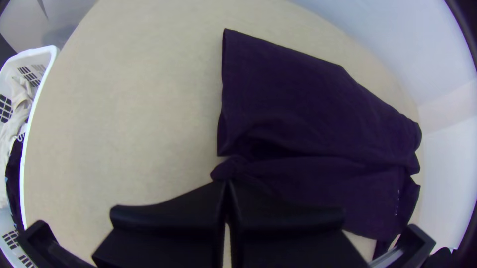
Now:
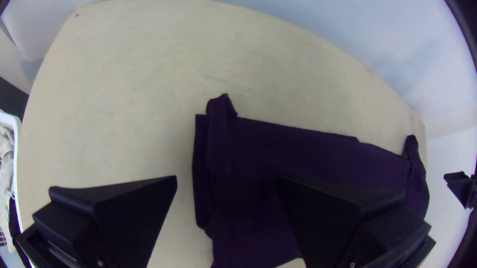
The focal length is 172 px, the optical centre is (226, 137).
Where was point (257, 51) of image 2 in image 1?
[258, 9]
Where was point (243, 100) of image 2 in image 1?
[250, 29]
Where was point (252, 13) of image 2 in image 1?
out of view
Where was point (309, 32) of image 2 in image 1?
[296, 6]
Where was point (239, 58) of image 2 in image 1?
[246, 10]
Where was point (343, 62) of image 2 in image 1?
[324, 27]
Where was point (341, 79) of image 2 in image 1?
[322, 35]
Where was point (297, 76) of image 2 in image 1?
[286, 25]
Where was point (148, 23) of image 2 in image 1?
out of view
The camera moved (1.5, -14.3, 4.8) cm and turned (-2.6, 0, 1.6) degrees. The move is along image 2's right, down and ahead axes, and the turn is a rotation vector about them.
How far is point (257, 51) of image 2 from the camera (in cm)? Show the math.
Same point in image 1: (258, 9)
Lens distortion: too large to triangulate
Depth by eye: about 18.8 cm
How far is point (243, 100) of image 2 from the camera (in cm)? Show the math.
Same point in image 1: (250, 29)
Lens distortion: too large to triangulate
Depth by eye: about 17.4 cm
